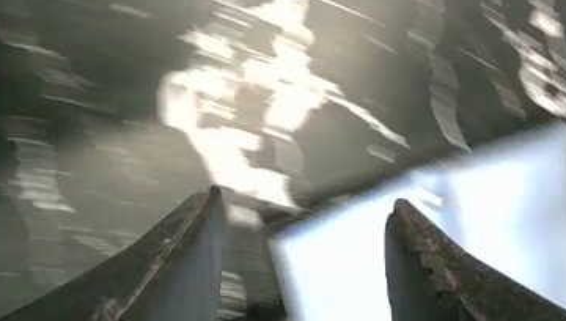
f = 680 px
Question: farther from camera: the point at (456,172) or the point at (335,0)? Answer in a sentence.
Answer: Measured from the camera, the farther of the point at (456,172) and the point at (335,0) is the point at (456,172).

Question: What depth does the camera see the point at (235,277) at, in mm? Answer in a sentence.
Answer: Seen from the camera, the point at (235,277) lies at a depth of 266 mm.

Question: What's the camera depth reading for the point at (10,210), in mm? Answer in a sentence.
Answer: The camera sees the point at (10,210) at a depth of 233 mm.

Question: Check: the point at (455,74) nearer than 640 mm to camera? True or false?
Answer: True

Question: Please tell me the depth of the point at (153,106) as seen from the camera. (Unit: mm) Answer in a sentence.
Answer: The point at (153,106) is at a depth of 236 mm.

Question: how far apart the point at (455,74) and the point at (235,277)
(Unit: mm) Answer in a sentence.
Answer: Going straight from the point at (455,74) to the point at (235,277) covers 117 mm.

